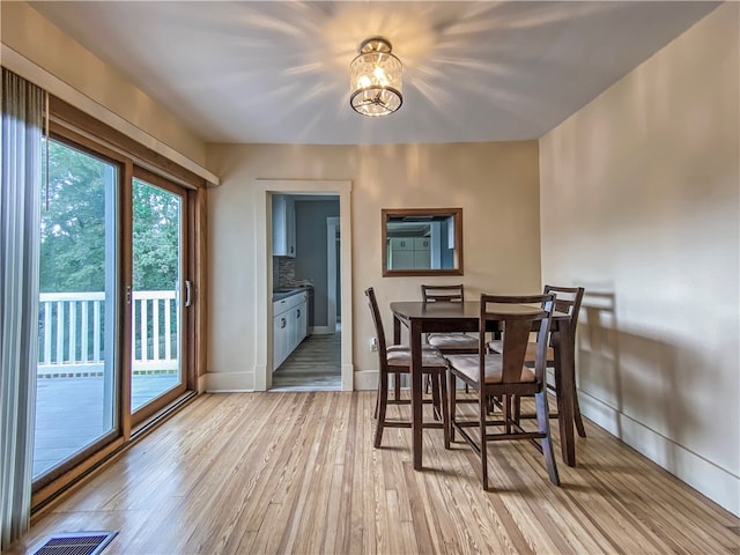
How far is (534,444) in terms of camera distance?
2.24m

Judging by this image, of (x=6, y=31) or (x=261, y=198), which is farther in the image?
(x=261, y=198)

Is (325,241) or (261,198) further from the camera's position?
(325,241)

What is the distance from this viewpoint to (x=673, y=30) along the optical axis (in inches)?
71.2

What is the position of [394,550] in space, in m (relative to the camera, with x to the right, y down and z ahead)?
(0.10, 1.09, 1.39)

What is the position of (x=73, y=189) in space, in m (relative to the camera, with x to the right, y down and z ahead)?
(-1.66, -0.50, 1.96)

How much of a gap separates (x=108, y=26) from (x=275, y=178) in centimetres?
172

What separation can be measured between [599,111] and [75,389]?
12.7 feet

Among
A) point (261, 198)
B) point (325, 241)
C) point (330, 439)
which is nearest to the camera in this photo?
point (330, 439)

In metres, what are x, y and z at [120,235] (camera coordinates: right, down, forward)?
(-1.62, -0.27, 2.27)

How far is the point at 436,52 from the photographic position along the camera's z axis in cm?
194

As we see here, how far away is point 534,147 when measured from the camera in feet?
11.2

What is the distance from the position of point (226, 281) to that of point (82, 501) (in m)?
1.96

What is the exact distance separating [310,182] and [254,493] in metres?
2.57

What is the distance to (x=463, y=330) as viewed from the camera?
6.52ft

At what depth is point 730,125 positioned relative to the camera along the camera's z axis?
163 cm

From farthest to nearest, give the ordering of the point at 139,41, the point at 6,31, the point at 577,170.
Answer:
the point at 577,170, the point at 139,41, the point at 6,31

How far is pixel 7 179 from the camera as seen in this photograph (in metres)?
1.42

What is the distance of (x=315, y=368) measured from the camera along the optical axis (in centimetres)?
418

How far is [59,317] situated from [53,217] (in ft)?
1.74

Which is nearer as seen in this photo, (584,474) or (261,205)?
(584,474)

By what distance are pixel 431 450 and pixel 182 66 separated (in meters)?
2.79

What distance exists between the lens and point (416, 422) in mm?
1972
